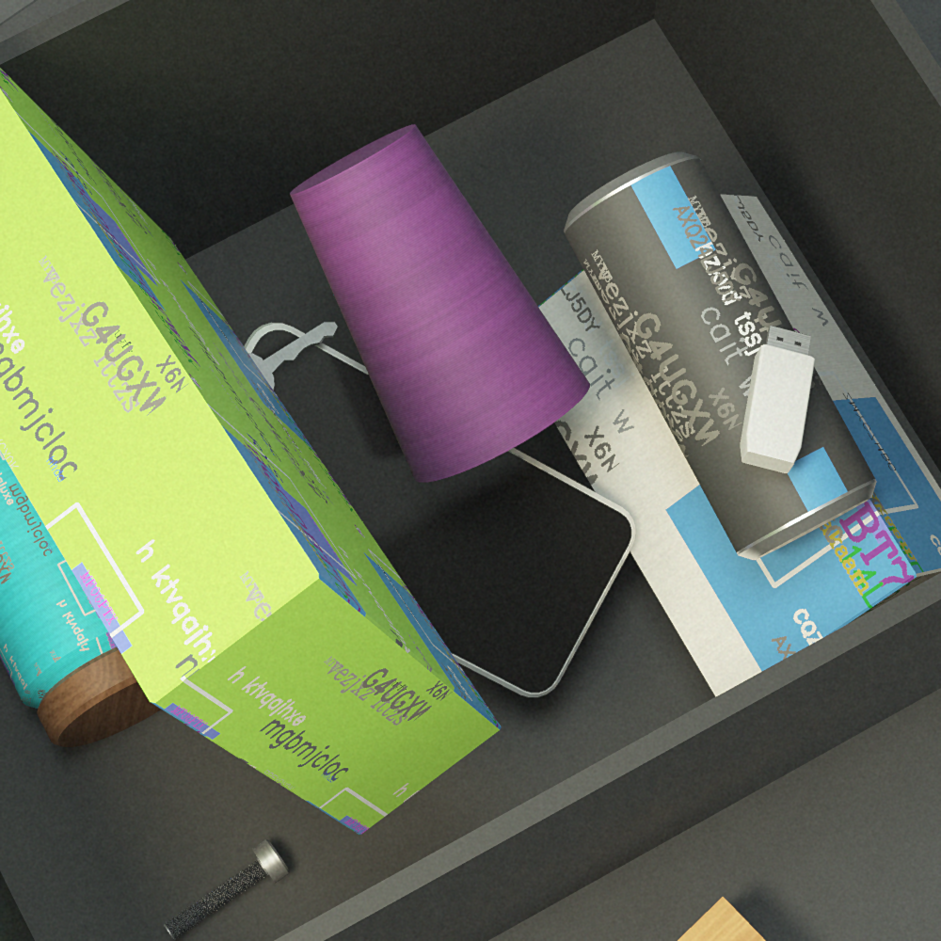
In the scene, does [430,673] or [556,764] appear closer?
[430,673]

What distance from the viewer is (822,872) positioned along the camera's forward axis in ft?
3.204

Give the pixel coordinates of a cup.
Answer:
[434, 308]

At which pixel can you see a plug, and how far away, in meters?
(777, 401), 0.855 meters

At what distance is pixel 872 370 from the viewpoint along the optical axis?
1029 millimetres

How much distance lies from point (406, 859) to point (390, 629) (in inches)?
10.10

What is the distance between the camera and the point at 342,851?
3.212ft

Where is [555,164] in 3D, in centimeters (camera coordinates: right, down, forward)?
(3.4, -12.3, 105.6)

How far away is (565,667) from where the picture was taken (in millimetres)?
954

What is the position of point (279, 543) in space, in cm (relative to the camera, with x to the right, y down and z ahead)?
(-5.1, 1.9, 69.8)

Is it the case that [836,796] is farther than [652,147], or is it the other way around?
[652,147]

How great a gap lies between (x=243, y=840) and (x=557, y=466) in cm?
18.7

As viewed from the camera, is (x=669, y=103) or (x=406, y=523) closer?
(x=406, y=523)

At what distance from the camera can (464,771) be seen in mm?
987

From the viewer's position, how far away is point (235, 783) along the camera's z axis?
3.238 feet

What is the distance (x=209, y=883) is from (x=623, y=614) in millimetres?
185

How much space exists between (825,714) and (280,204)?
12.41 inches

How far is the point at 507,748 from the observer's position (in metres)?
0.989

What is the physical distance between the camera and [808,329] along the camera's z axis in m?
0.954
